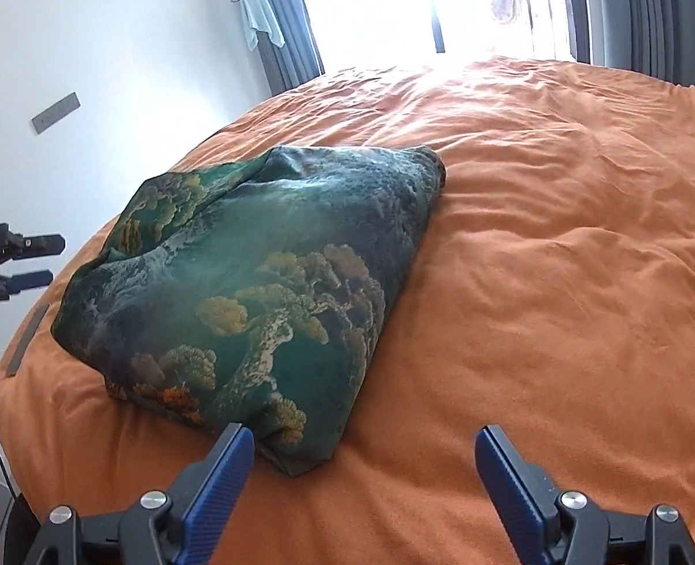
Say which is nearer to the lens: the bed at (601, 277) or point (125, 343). point (125, 343)
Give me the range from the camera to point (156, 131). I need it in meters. approximately 1.536 m
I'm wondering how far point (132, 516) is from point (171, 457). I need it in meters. approximately 0.218 m
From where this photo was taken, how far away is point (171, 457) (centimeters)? approximately 23.7 cm
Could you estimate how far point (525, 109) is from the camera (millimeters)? approximately 581 mm
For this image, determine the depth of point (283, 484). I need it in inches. approximately 8.1 in
